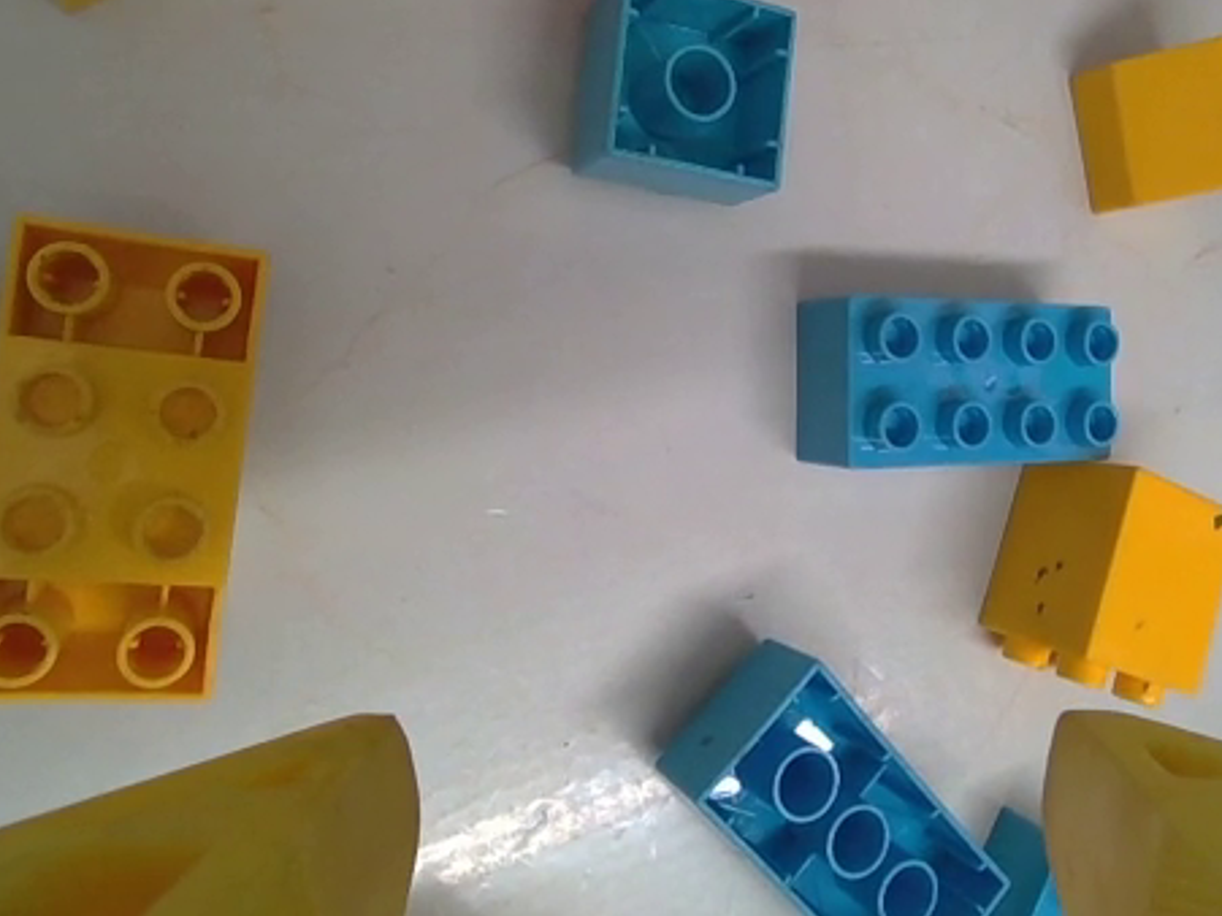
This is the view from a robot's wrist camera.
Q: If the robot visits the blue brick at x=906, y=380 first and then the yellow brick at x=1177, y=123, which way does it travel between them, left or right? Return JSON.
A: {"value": "right"}
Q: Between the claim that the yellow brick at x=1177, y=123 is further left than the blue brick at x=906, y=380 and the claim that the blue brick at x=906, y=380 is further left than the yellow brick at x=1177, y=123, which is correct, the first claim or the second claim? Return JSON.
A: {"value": "the second claim"}
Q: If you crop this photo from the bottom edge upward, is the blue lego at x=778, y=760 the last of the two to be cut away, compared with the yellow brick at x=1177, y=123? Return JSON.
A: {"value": "no"}
